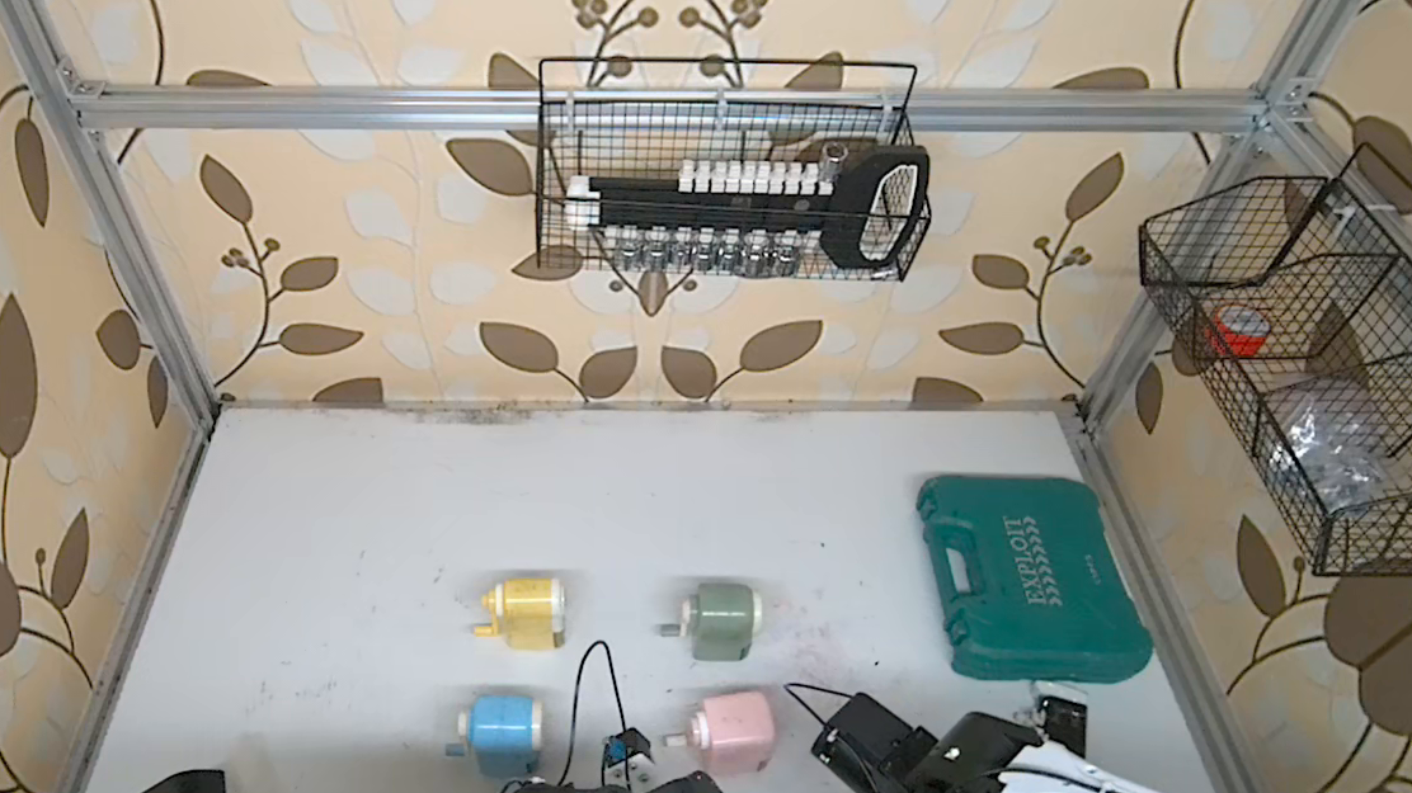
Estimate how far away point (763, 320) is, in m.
1.165
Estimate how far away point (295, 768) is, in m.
0.918
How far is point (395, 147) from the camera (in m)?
0.987
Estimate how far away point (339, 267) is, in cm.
110.1
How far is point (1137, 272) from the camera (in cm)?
90.0
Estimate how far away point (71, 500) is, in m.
0.996
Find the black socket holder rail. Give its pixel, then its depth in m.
(867, 199), 0.844 m
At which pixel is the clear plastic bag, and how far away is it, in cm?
(1312, 448), 71.4 cm
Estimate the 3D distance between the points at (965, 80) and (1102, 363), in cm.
46.3
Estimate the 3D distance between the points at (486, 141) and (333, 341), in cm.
35.4
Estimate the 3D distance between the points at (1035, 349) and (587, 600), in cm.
66.9
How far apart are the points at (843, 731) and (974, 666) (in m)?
0.330
